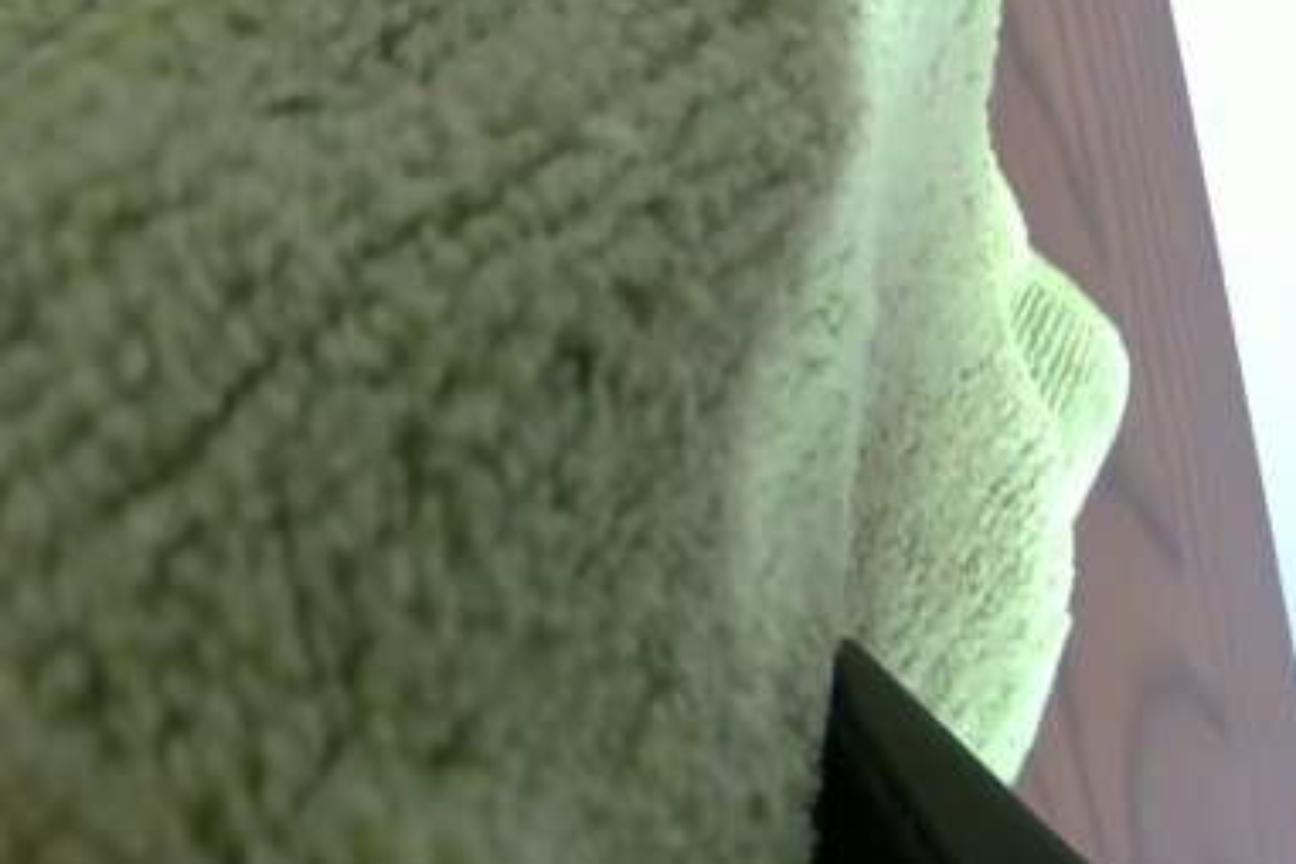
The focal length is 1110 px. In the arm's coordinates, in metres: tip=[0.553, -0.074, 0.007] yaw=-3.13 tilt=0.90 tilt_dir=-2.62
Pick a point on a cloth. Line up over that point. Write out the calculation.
Cloth: pixel (236, 454)
Spot straight below the gripper: (571, 691)
Offset right in the image: about -0.035 m
Offset up in the image: about 0.026 m
Image right, in the arm's axes = (cos(yaw), sin(yaw)) = (cos(-3.13), sin(-3.13)) = (-1.000, -0.012)
Image up, in the arm's axes = (-sin(yaw), cos(yaw)) = (0.012, -1.000)
Move = offset right * image right + offset up * image up = -0.035 * (-1.000, -0.012) + 0.026 * (0.012, -1.000) = (0.035, -0.026) m
New position = tip + move = (0.553, -0.074) + (0.035, -0.026) = (0.588, -0.100) m
Length of the move = sqrt(0.035^2 + (-0.026)^2) = 0.044 m
Lined up before moving (within 0.02 m)? 0.044 >= 0.02, so no
